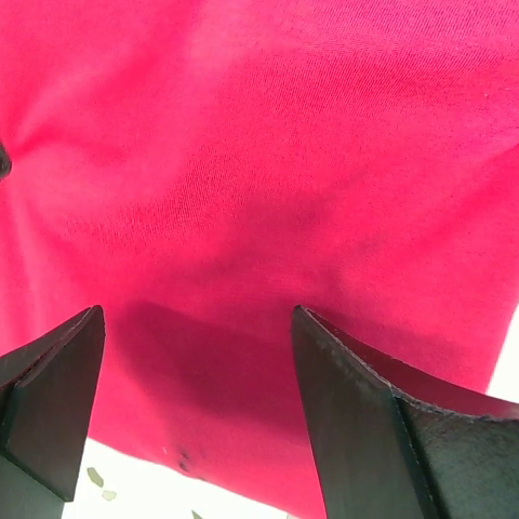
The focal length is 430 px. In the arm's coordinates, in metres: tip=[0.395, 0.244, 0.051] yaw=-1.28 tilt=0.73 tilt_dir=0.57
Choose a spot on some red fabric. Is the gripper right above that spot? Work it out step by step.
Red fabric: pixel (230, 162)
Spot straight below the gripper: (199, 313)
Gap right in the image ≈ 0.011 m
Gap up in the image ≈ 0.052 m
Image right, in the arm's axes = (cos(yaw), sin(yaw)) = (cos(-1.28), sin(-1.28)) = (0.287, -0.958)
Image up, in the arm's axes = (-sin(yaw), cos(yaw)) = (0.958, 0.287)
Move = gap right × image right + gap up × image up = 0.011 × (0.287, -0.958) + 0.052 × (0.958, 0.287) = (0.053, 0.004) m
Goal = tip + move = (0.395, 0.244) + (0.053, 0.004) = (0.448, 0.248) m
Distance to move = √(0.053² + 0.004²) = 0.053 m
Lined up (within 0.02 m)? 0.053 ≥ 0.02, so no
